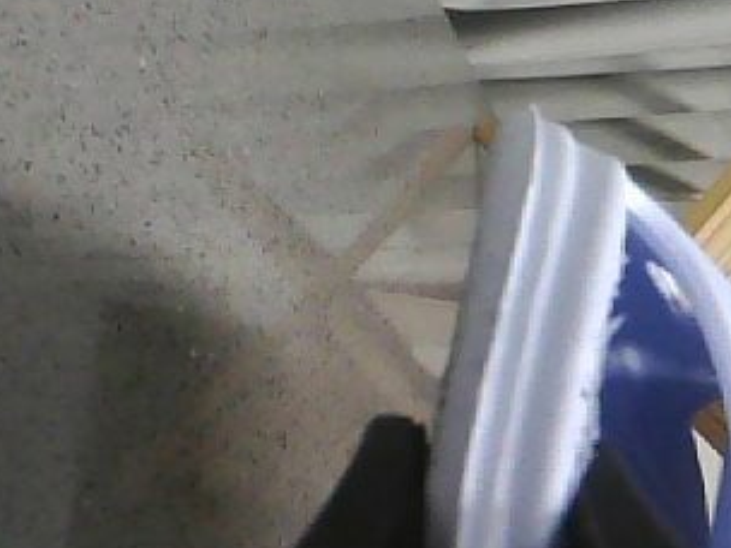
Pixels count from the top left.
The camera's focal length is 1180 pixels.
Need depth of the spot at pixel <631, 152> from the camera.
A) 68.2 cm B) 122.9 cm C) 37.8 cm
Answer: B
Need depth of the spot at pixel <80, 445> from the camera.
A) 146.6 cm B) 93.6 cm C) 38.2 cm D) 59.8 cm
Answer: C
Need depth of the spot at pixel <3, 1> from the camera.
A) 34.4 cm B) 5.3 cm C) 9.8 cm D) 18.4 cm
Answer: A
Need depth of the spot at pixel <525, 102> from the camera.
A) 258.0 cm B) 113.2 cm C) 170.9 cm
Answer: B
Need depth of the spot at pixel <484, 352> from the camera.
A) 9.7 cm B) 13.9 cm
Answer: A
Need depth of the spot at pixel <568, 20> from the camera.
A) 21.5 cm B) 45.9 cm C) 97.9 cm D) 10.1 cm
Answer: C
